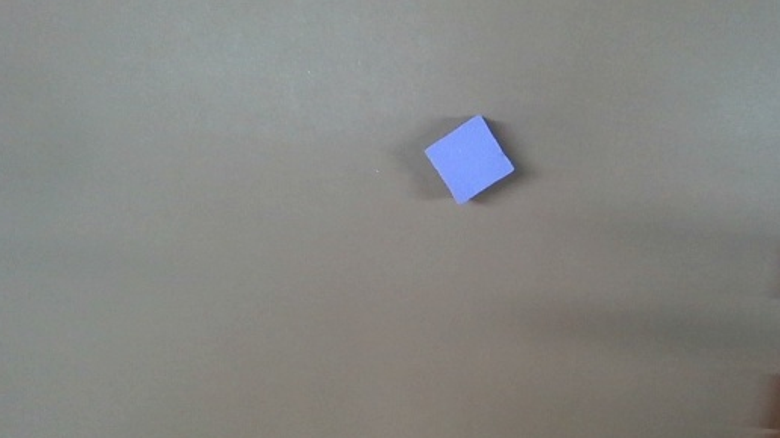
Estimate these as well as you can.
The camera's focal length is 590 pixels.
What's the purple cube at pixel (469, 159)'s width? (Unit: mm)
It measures about 58 mm.
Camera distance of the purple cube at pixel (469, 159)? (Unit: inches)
Depth: 20.6 in.
